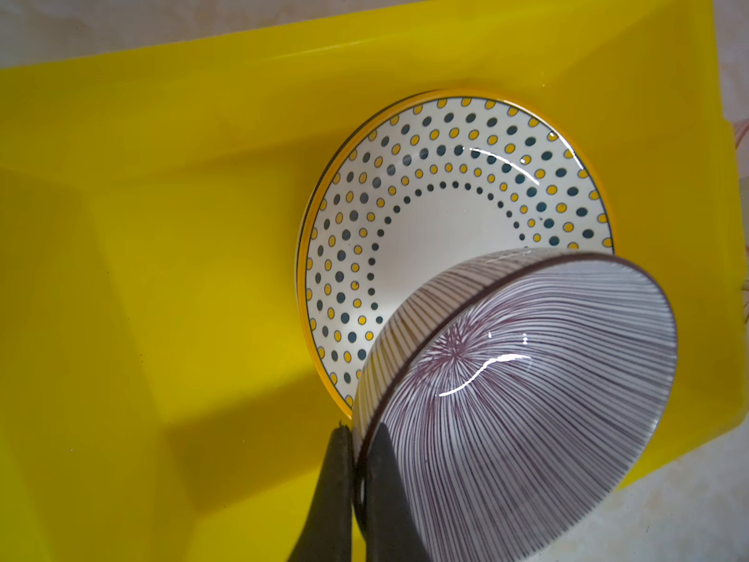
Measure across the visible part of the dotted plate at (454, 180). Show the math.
True span ≈ 18.8 cm
Edges: (299, 304), (566, 140)
Apparent span = √((566 − 299)² + (304 − 140)²) = 313 px
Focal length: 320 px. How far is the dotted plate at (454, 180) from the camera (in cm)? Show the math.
Depth = focal length × true span ÷ apparent span = 320 × 18.8 ÷ 313 = 19.2 cm
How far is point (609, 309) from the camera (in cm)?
11.1
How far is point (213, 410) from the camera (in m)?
0.213
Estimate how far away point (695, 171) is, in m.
0.179
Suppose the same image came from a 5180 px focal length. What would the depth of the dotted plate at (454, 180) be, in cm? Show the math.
Depth = focal length × true span ÷ apparent span = 5180 × 18.8 ÷ 313 = 311.1 cm
